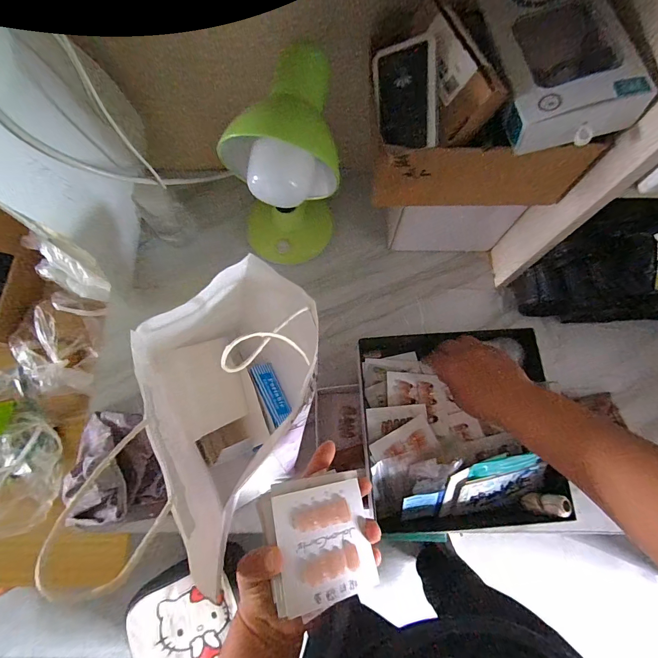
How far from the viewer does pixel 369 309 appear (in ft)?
1.943

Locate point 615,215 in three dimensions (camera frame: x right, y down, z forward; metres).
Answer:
(0.356, -0.141, 0.444)

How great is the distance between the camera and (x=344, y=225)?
0.605 metres

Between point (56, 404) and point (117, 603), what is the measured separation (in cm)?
88.7

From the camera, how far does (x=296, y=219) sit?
59.2 cm

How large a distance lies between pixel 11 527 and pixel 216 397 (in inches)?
21.34

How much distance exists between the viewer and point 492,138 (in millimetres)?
342

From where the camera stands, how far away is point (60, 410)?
664 millimetres

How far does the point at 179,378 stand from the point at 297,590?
23.5 cm

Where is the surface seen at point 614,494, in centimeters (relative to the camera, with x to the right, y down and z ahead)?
(22.3, 12.9, 28.0)

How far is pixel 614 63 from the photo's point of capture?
304 mm

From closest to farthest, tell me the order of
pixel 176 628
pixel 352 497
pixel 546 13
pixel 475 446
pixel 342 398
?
pixel 352 497
pixel 546 13
pixel 475 446
pixel 342 398
pixel 176 628

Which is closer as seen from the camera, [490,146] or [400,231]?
[490,146]

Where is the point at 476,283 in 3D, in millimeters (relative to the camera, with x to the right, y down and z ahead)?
(254, -78, 618)

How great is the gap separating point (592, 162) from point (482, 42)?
16.3 centimetres

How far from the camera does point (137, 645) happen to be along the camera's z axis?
2.837 ft

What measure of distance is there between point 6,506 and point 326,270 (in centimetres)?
70.2

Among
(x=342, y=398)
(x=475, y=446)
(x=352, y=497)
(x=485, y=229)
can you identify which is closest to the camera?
(x=352, y=497)

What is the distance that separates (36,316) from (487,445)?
0.805m

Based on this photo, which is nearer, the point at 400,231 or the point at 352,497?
the point at 352,497

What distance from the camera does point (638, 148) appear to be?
318 millimetres

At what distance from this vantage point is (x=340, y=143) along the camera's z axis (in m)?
0.566

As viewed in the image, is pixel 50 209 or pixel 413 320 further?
pixel 413 320
